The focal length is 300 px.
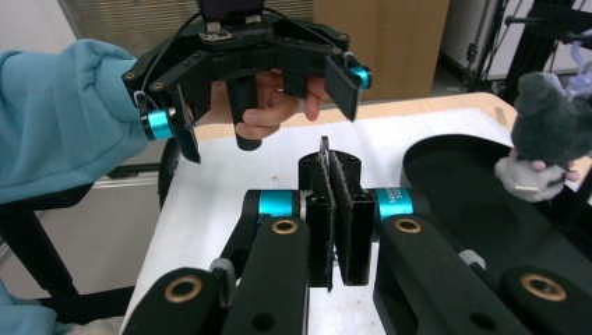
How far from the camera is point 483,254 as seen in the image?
29.5cm

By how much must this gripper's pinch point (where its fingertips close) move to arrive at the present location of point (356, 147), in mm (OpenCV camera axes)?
(83, -36, 347)

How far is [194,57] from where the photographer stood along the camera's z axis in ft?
0.61

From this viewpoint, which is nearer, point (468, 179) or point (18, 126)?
point (18, 126)

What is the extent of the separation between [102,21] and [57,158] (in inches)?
78.44

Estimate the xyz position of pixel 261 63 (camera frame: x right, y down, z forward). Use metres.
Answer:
(-0.023, -0.071, 0.209)

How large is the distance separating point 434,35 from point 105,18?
201.9 centimetres

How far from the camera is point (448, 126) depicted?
0.49 meters

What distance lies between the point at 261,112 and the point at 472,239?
0.25m

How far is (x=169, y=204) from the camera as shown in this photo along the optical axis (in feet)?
1.29

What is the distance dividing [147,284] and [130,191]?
4.694 feet

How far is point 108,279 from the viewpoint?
1.14 meters

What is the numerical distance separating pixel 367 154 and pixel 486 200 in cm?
15.9

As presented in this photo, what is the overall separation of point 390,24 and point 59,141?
1.88 m

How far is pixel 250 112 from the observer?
253mm

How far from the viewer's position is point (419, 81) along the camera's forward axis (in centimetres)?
203.9

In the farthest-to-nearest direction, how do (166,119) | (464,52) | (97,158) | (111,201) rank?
(464,52)
(111,201)
(97,158)
(166,119)

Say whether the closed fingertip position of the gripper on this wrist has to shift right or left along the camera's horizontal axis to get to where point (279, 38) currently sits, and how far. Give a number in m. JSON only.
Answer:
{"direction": "left", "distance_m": 0.020}

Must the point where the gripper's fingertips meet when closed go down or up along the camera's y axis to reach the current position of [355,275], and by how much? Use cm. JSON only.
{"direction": "down", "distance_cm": 2.2}

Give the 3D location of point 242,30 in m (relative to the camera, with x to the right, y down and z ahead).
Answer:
(-0.036, -0.093, 0.204)

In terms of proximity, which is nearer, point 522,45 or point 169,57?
point 169,57

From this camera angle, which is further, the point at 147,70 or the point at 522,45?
the point at 522,45

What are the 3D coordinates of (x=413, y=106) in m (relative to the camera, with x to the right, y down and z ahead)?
(0.224, -0.114, 0.575)

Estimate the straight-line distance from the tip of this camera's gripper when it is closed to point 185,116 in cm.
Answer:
9.7

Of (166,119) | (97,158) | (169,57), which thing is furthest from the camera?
(97,158)

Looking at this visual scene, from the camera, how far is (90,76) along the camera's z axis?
0.28 m

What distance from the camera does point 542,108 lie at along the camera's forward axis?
258 millimetres
